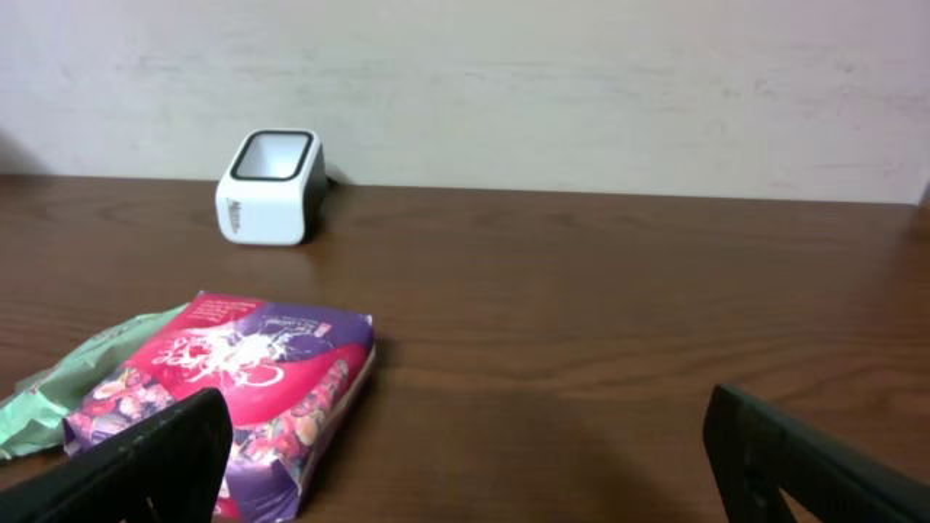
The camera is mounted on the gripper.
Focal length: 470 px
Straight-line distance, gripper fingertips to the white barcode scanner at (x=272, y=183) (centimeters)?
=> About 41.5 cm from the white barcode scanner at (x=272, y=183).
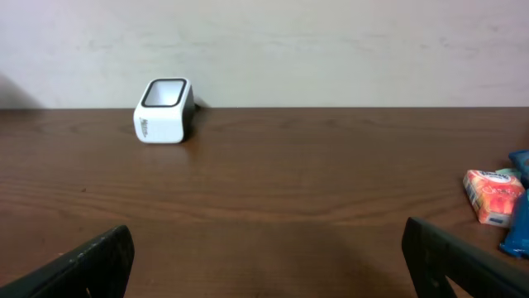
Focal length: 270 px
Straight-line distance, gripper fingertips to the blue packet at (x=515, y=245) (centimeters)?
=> About 30.8 cm from the blue packet at (x=515, y=245).
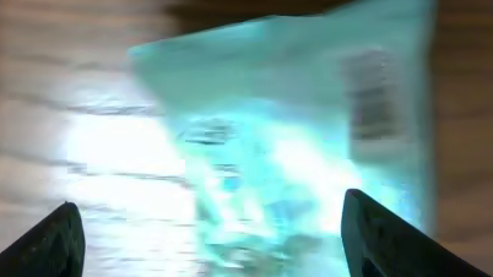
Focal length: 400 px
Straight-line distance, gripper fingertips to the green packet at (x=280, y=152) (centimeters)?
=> About 3.5 cm from the green packet at (x=280, y=152).
